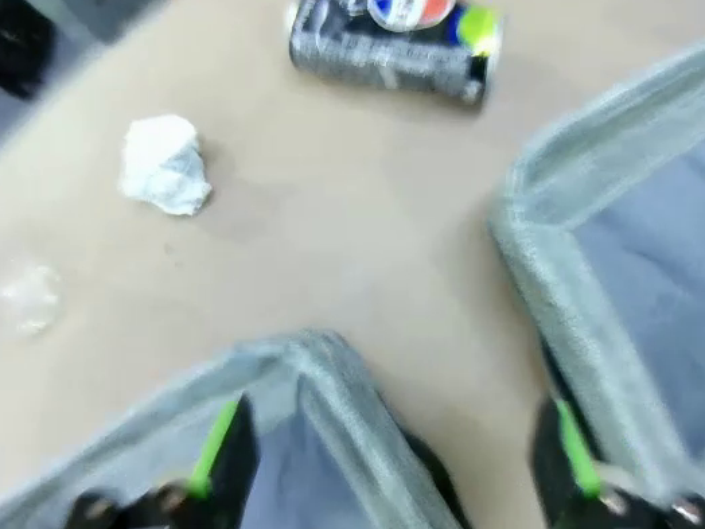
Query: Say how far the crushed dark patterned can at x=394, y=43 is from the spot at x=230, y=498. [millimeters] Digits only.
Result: 213
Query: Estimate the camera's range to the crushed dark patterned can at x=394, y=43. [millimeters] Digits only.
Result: 228
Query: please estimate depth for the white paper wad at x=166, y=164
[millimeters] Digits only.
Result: 250
